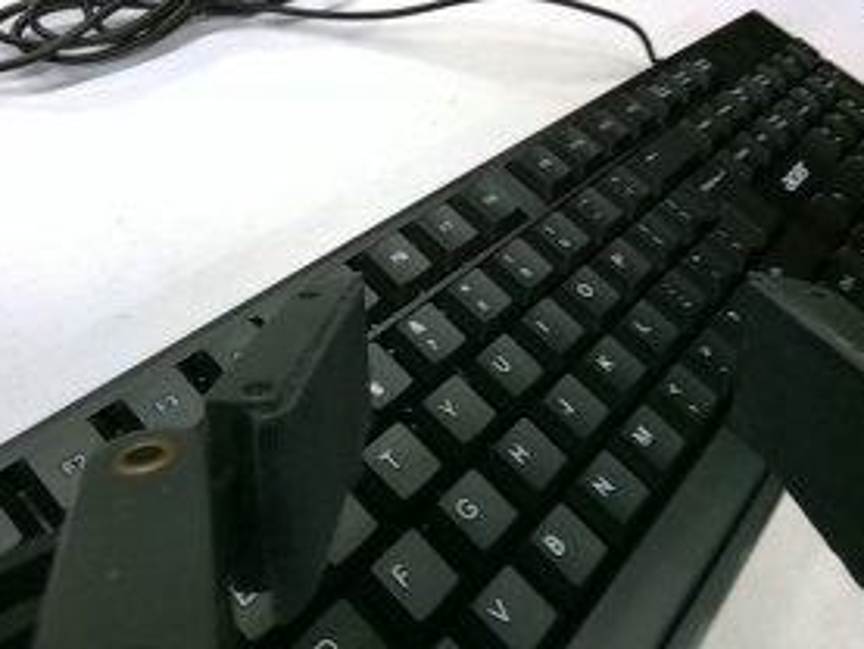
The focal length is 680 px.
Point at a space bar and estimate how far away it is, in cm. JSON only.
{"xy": [644, 606], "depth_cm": 14.6}
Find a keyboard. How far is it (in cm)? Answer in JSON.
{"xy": [559, 497], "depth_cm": 15.8}
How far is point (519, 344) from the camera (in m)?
0.179
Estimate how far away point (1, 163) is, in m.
0.192
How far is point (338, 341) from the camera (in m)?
0.086
